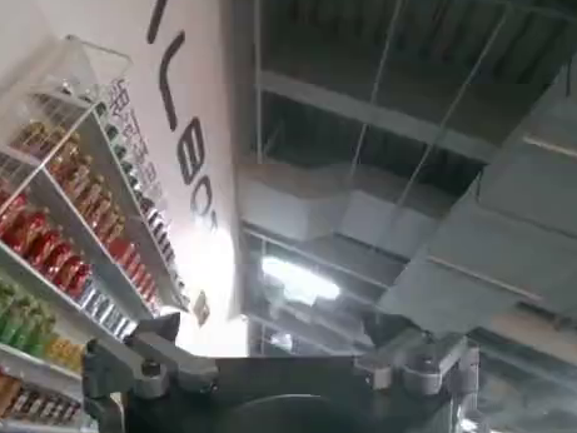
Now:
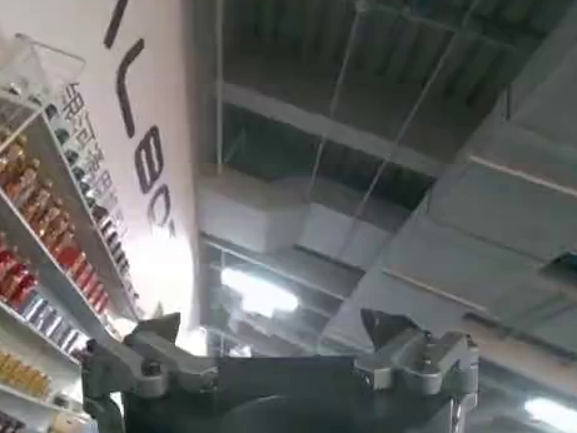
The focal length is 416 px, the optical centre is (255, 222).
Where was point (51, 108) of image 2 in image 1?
[101, 106]
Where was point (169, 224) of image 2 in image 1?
[211, 214]
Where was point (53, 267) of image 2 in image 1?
[106, 258]
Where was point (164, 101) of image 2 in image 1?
[205, 93]
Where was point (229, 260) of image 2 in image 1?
[270, 249]
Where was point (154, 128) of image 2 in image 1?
[195, 120]
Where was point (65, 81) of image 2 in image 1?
[112, 79]
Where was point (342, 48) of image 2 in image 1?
[384, 30]
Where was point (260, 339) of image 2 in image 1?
[302, 327]
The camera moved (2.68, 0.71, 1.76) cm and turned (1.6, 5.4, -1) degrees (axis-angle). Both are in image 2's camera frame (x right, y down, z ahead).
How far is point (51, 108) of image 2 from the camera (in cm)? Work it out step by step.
In image 1: (101, 106)
Lens distortion: small
With the camera's turn undone = (101, 106) rotated by (-1.6, -5.4, 1) degrees = (58, 111)
Disparity in x = 58 - 51 = 7 px, too small to triangulate
Estimated depth ≈ 172.2 cm
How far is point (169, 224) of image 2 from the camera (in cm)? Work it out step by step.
In image 1: (211, 214)
Lens distortion: small
With the camera's turn undone = (211, 214) rotated by (-1.6, -5.4, 1) degrees = (171, 224)
Disparity in x = 171 - 169 = 2 px, too small to triangulate
Estimated depth ≈ 497.1 cm
